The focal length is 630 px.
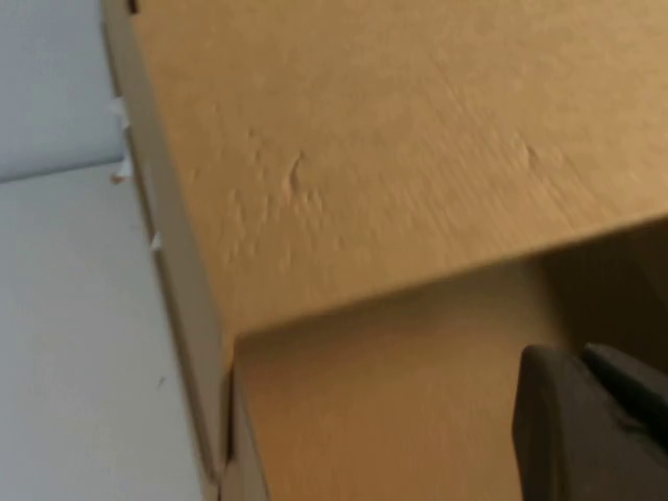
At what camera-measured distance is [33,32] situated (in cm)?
42.9

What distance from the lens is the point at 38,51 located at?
1.449ft

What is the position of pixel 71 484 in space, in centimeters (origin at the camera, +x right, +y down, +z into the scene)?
(-16.8, 14.9, 41.9)

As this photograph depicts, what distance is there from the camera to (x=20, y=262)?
50.4 cm

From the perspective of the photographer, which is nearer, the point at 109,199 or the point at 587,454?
the point at 587,454

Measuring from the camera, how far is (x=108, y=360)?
468 mm

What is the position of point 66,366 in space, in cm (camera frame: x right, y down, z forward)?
(-18.9, 7.9, 46.3)

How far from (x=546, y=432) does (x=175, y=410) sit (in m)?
0.394

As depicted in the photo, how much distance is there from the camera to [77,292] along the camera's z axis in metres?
0.495

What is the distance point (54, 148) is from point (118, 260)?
107 millimetres

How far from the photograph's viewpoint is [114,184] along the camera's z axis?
0.553 metres

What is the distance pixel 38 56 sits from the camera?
1.459ft

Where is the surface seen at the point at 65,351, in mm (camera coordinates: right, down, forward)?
(-193, 68, 469)

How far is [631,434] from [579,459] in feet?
0.037

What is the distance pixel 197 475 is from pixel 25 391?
0.137 meters

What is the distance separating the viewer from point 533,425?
10.5 centimetres

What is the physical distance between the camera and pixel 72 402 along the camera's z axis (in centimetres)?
44.9

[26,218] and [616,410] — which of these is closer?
[616,410]

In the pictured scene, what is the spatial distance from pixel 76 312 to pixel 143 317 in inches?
1.96

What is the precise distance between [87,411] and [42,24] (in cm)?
26.6
